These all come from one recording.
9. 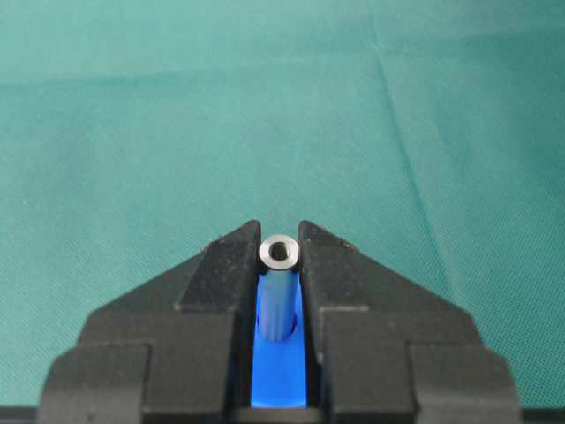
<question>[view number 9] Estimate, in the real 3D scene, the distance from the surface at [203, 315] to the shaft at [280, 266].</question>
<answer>4.8 centimeters</answer>
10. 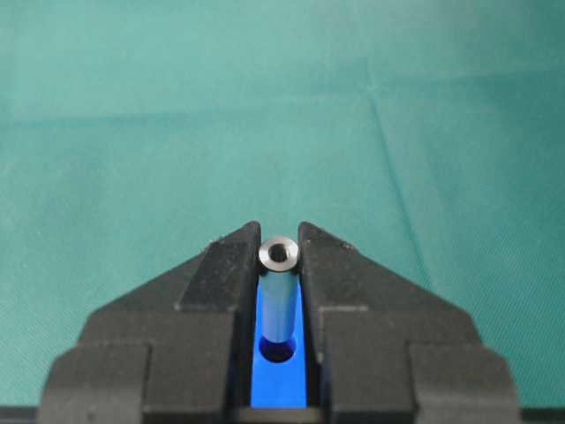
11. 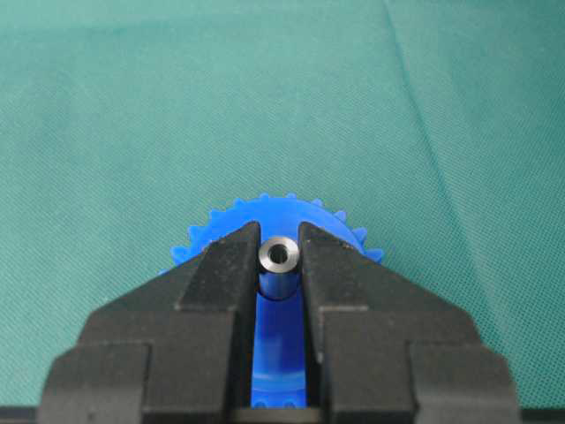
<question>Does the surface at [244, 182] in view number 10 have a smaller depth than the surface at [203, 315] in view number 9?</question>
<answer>no</answer>
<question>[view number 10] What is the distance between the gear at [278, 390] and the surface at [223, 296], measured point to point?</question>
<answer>11.3 centimeters</answer>
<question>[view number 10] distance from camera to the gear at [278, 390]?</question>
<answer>20.4 centimeters</answer>
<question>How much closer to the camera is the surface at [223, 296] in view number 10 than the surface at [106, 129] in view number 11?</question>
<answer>15.4 centimeters</answer>
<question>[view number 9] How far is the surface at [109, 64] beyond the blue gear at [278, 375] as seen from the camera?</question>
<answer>12.8 centimeters</answer>
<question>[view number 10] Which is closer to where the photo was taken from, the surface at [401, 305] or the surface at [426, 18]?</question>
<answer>the surface at [401, 305]</answer>
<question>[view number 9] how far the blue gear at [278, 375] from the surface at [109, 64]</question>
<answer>21.0 centimeters</answer>
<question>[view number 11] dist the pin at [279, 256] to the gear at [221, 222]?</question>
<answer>4.1 centimeters</answer>
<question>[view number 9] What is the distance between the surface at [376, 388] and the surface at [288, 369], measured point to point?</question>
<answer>11.5 centimeters</answer>
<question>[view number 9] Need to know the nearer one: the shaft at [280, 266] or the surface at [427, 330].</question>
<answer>the surface at [427, 330]</answer>
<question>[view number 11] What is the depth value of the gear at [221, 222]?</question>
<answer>18.4 centimeters</answer>
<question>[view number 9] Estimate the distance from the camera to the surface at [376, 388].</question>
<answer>7.9 centimeters</answer>
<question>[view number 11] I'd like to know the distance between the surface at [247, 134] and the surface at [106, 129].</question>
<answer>6.3 centimeters</answer>
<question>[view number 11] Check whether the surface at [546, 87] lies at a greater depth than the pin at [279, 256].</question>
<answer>yes</answer>
